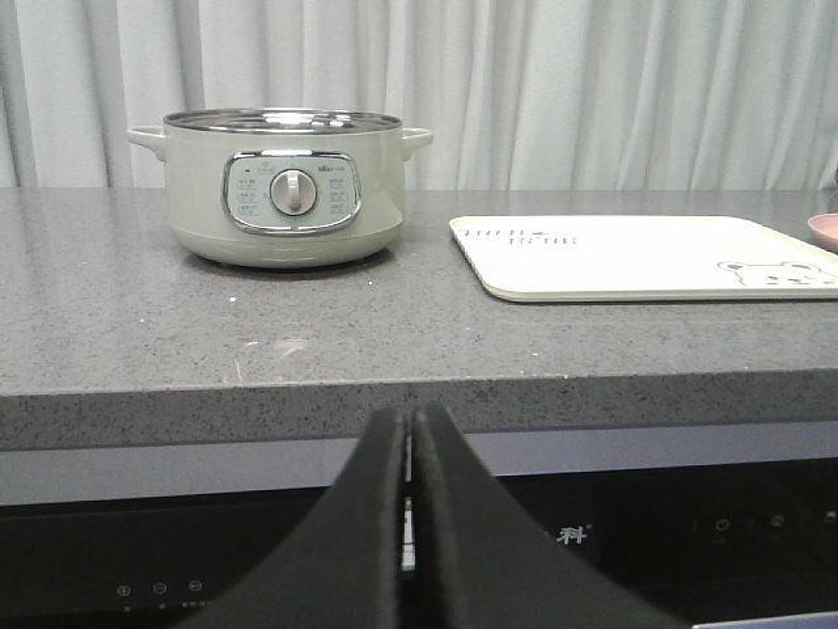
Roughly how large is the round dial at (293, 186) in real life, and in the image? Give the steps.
True span: about 3.7 cm
Edges: (293, 169), (293, 215)
Span in pixels = 215 - 169 = 46 px
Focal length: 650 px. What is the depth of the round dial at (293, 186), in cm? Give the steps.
Distance from the camera = focal length * true span / span in pixels = 650 * 3.7 / 46 = 52.3 cm
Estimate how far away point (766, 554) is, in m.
0.522
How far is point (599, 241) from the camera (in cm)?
69.3
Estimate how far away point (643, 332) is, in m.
0.498
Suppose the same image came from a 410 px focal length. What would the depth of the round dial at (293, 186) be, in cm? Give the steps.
Distance from the camera = focal length * true span / span in pixels = 410 * 3.7 / 46 = 33.0 cm
